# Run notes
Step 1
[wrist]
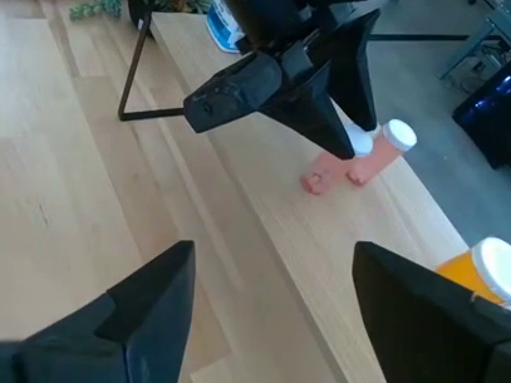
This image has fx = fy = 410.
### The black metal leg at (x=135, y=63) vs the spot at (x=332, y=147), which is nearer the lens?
The spot at (x=332, y=147).

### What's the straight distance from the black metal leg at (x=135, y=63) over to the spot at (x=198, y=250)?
0.207 m.

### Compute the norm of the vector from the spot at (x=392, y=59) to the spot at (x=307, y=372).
2.977 m.

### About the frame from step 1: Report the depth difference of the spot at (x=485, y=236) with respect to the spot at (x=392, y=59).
-0.718 m.

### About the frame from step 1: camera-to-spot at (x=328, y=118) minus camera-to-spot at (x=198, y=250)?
-0.168 m.

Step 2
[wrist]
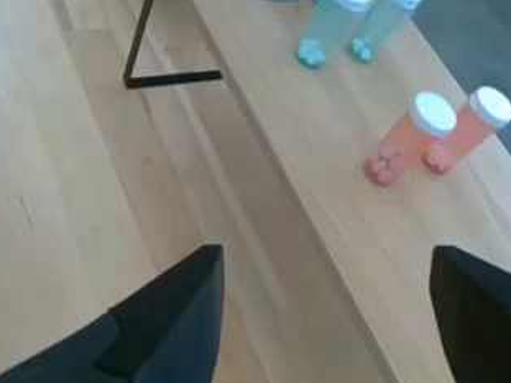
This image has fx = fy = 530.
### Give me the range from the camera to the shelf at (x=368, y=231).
0.304 m.

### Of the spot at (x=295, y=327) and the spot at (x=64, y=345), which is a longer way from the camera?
The spot at (x=295, y=327).

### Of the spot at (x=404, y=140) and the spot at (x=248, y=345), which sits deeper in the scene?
The spot at (x=248, y=345).

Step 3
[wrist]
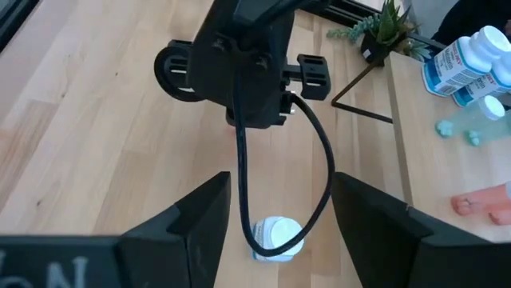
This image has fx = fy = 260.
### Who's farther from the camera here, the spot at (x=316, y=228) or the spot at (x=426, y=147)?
The spot at (x=316, y=228).

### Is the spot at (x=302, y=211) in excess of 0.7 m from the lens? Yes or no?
No.

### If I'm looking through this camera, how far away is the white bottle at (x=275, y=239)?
0.273 m.

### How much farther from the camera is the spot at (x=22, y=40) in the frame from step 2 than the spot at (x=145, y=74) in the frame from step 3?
0.072 m.

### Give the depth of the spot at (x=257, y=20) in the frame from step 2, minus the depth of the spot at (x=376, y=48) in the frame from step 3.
-0.158 m.

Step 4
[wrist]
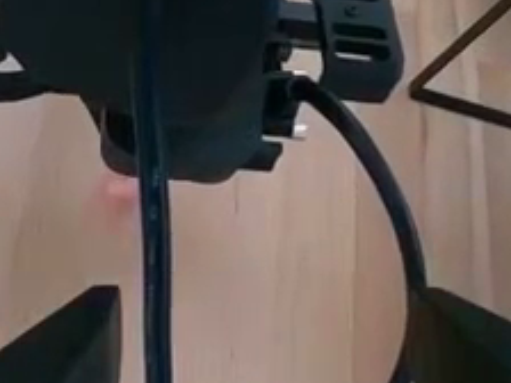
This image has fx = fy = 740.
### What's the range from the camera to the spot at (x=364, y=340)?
0.414 m.

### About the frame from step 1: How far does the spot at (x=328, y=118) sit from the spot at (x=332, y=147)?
0.025 m.

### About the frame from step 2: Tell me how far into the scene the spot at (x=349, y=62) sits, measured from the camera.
0.382 m.

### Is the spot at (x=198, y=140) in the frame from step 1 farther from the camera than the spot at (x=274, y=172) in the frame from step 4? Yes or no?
Yes.

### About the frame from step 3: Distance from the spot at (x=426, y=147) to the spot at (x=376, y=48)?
0.300 m.

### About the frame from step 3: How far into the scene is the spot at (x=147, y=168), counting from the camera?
0.346 m.

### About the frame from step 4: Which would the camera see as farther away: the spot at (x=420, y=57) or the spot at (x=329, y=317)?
The spot at (x=420, y=57).

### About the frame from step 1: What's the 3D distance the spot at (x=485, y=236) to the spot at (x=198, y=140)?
2.225 m.

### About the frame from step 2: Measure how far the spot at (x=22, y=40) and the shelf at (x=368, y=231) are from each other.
0.360 m.

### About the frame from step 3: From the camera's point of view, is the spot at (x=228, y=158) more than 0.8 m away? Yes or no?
No.

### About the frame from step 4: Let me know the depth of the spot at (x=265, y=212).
0.425 m.

